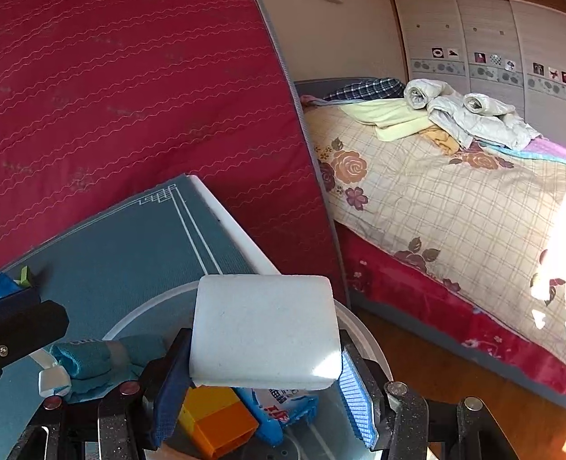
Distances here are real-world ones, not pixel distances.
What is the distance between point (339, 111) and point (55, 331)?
1.140 metres

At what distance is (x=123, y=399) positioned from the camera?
2.37 inches

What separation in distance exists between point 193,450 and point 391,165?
929 millimetres

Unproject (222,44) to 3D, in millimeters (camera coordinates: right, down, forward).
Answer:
(-152, -523, 638)

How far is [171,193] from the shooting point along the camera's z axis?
51.4 cm

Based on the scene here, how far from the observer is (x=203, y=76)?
62.6 cm

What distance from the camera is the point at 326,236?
2.846 ft

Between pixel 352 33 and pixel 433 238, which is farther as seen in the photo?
pixel 352 33

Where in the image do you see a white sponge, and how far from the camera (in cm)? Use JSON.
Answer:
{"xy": [266, 324], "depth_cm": 10.5}

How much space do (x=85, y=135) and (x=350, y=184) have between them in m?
0.798

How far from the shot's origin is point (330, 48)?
215.3 centimetres

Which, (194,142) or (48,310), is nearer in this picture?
(48,310)

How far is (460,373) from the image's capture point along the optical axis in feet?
2.390

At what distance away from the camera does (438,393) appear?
0.700 meters

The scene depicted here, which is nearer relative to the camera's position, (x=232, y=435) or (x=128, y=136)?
(x=232, y=435)

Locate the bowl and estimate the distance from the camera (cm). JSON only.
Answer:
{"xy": [369, 344], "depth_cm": 15.9}

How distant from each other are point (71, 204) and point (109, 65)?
366mm

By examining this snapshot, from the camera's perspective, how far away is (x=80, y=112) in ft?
1.633

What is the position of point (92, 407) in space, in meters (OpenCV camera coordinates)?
(-0.060, 0.055, 0.059)
